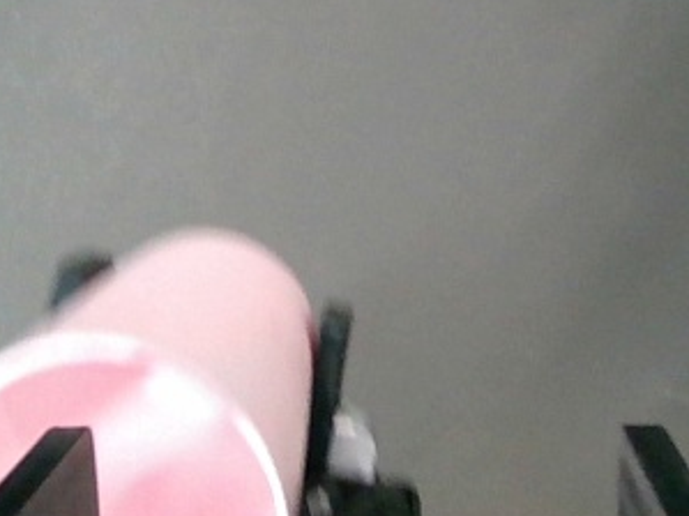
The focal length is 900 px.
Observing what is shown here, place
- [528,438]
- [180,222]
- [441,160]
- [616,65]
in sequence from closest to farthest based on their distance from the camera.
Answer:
[616,65]
[441,160]
[180,222]
[528,438]

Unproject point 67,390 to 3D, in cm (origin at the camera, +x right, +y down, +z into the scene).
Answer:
(-6.5, 3.0, 22.0)

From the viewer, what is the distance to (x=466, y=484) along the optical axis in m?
0.73

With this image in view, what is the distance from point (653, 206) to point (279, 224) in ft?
0.86

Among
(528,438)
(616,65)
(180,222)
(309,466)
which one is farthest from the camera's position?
(528,438)

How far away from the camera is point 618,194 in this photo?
1.983 ft

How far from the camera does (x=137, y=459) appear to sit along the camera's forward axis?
231 millimetres

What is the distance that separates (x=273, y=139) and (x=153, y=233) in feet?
0.38

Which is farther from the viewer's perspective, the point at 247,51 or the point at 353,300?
the point at 353,300

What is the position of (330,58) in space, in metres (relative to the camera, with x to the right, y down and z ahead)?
(-0.009, -0.132, 0.581)

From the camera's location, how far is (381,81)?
585mm

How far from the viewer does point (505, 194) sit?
2.012ft

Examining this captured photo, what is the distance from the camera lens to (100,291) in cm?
21.8

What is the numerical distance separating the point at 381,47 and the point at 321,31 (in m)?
0.04

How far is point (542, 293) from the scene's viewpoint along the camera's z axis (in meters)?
0.65

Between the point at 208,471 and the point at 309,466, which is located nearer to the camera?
the point at 208,471

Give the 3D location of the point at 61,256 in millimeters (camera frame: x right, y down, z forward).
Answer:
(-207, -3, 672)

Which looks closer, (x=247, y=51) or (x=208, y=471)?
(x=208, y=471)

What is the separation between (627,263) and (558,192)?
0.07 m

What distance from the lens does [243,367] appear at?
0.655 ft

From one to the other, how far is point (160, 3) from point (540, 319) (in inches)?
13.66

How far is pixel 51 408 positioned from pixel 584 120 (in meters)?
0.45

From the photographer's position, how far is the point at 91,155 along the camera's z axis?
0.63 metres
